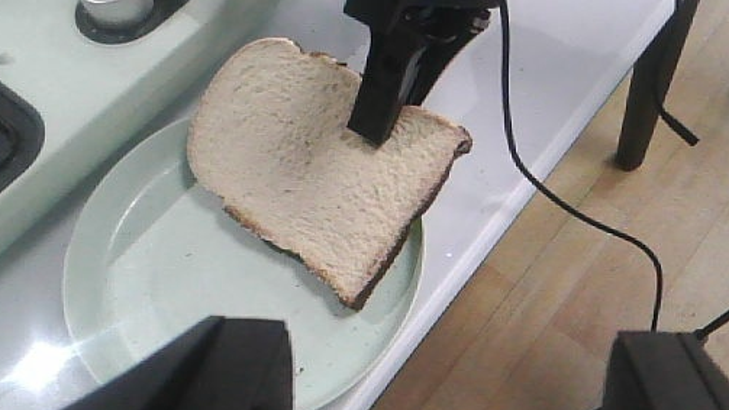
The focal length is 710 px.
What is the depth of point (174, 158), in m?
0.406
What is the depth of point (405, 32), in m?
0.314
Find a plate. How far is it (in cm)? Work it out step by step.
Position in the image: (158, 261)
Endpoints: (77, 221), (380, 356)
Apparent size = sqrt((380 - 77)^2 + (356 - 221)^2) = 332 px
True size ≈ 17.5 cm
Distance = focal length * true size / apparent size = 710 * 17.5 / 332 = 37.4 cm
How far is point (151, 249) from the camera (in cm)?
38.7
